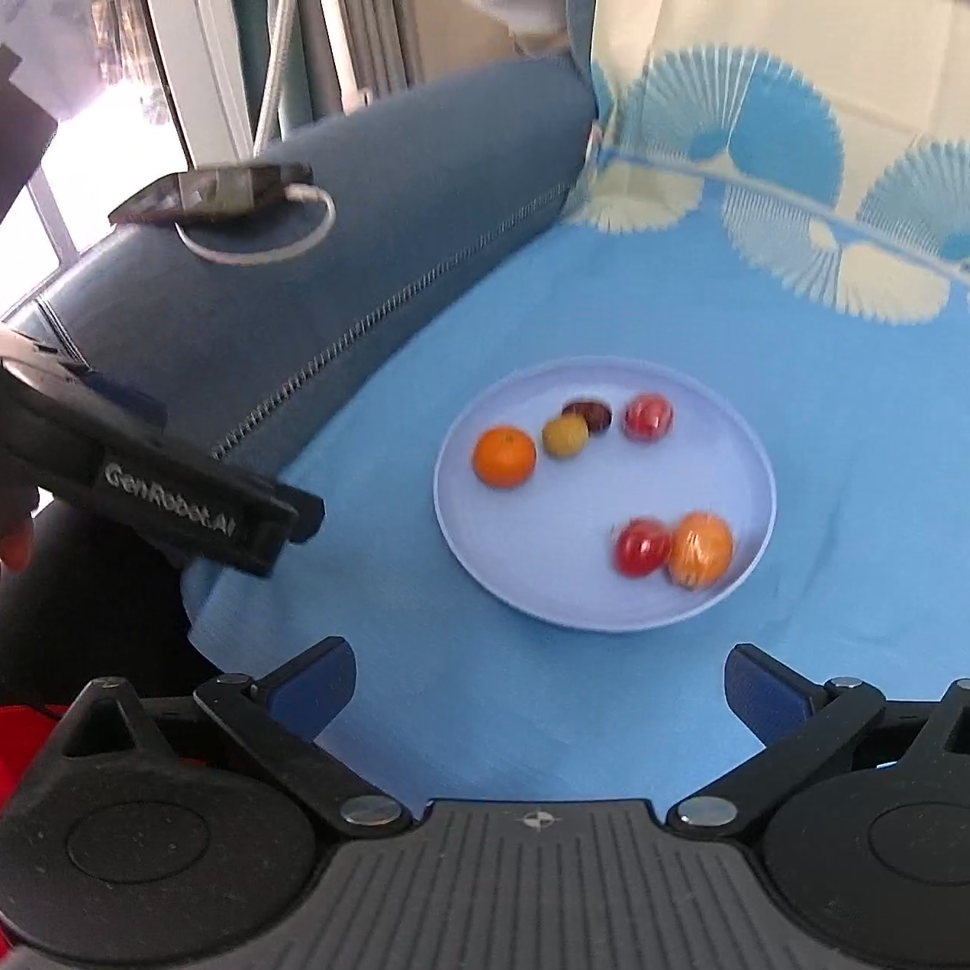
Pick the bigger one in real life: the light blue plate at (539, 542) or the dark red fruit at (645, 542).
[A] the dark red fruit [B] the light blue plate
B

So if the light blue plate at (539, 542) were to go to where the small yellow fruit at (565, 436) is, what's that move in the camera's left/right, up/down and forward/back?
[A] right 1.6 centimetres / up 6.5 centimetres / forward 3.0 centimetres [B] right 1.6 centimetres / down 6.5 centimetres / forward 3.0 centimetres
A

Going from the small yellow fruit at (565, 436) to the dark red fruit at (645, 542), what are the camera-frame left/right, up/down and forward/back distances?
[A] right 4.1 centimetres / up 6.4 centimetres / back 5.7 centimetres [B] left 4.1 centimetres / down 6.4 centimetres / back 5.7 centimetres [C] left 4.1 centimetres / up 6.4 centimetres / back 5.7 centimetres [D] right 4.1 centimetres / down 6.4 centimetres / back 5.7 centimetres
D

